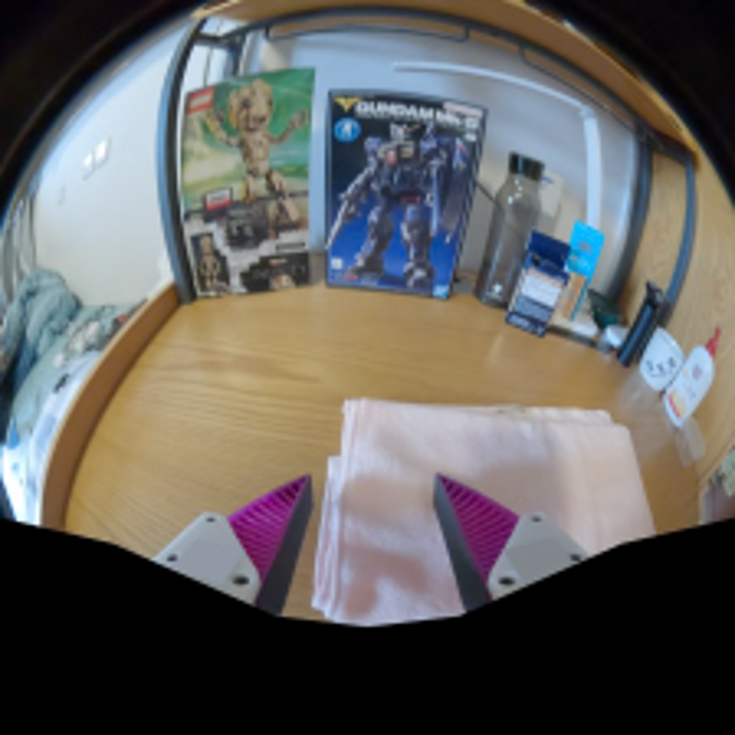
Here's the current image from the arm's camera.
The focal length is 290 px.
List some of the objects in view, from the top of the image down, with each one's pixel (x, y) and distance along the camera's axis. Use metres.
1. blue Gundam model box: [401, 168]; 0.293 m
2. clear water bottle: [516, 201]; 0.319 m
3. light blue box: [585, 251]; 0.310 m
4. dark blue small box: [543, 280]; 0.331 m
5. pink folded cloth: [382, 546]; 0.168 m

